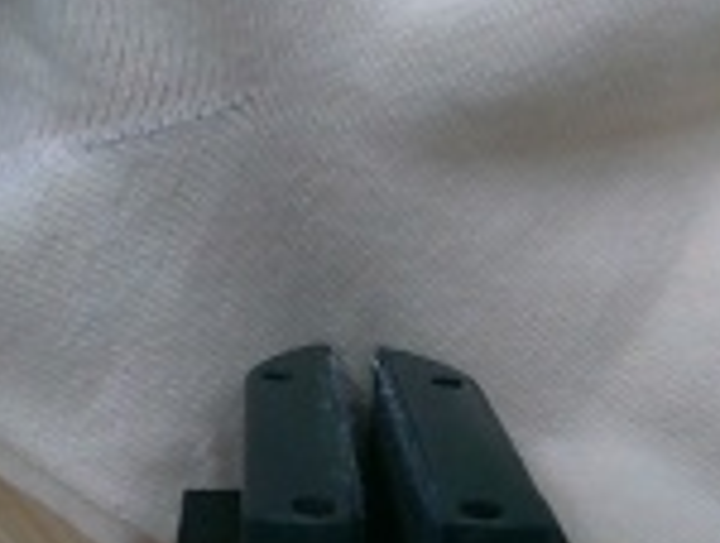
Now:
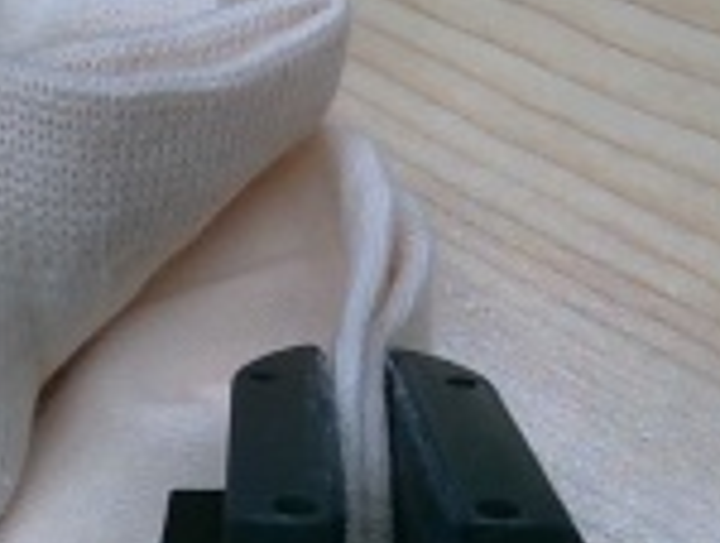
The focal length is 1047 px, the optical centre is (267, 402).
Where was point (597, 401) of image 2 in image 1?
out of view
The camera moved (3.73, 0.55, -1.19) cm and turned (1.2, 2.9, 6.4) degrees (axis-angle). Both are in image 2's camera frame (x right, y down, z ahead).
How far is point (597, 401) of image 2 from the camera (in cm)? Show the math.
In image 1: out of view, so can't triangulate
Depth ≈ 12.2 cm
